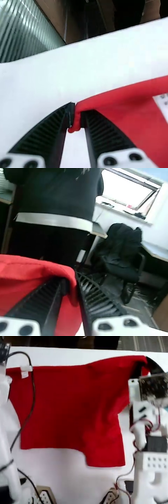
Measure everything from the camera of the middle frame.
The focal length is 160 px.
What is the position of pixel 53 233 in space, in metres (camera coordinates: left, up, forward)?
(0.149, 0.090, 0.755)

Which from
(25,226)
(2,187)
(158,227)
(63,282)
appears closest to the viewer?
(63,282)

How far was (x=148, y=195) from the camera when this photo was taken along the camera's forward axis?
1.922 metres

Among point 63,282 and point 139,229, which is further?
point 139,229

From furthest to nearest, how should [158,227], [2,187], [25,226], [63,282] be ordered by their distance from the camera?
[158,227]
[2,187]
[25,226]
[63,282]

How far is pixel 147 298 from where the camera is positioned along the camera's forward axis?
7.148 feet

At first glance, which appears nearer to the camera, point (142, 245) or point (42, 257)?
point (42, 257)

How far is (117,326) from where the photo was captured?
73 millimetres

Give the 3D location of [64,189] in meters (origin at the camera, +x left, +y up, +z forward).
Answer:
(0.082, 0.269, 0.679)

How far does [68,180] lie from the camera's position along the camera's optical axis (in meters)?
0.676

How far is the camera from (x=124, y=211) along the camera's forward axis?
1.965 metres

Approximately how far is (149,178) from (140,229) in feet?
1.919

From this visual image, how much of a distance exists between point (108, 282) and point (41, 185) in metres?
1.701

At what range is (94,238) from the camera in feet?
6.191

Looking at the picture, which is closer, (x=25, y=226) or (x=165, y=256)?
(x=25, y=226)

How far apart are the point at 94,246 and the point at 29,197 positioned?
4.692 ft

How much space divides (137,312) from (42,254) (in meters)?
1.449

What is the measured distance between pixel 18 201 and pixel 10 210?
10.2 cm

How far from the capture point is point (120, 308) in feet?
0.298

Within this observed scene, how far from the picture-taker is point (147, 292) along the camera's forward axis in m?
2.338

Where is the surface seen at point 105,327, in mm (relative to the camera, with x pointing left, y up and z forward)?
(-10, -36, 76)

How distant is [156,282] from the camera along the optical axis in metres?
2.331

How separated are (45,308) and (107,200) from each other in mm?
2001
